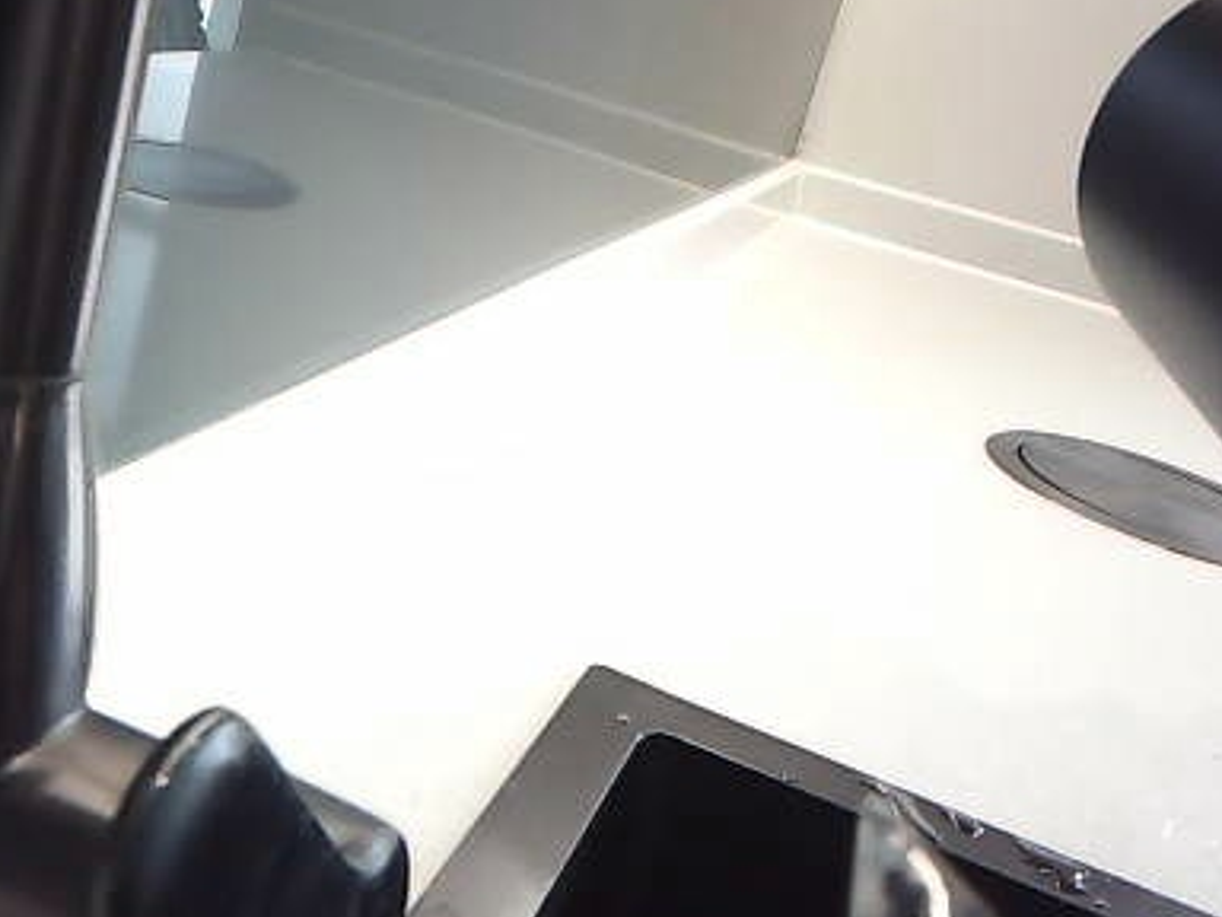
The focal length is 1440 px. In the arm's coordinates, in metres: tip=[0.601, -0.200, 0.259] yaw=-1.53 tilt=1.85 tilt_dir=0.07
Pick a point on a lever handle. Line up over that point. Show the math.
Lever handle: at (173, 870)
Going straight down, the gripper lands: below the image
Error right in the image ~ -0.016 m
Error up in the image ~ 0.065 m
Image right, in the arm's axes = (cos(yaw), sin(yaw)) = (cos(-1.53), sin(-1.53)) = (0.041, -0.999)
Image up, in the arm's axes = (-sin(yaw), cos(yaw)) = (0.999, 0.041)
Move = error right * image right + error up * image up = -0.016 * (0.041, -0.999) + 0.065 * (0.999, 0.041) = (0.064, 0.019) m
New position = tip + move = (0.601, -0.200) + (0.064, 0.019) = (0.665, -0.181) m
Length of the move = sqrt(0.064**2 + 0.019**2) = 0.067 m
Lined up already (within 0.02 m)? 0.067 >= 0.02, so no
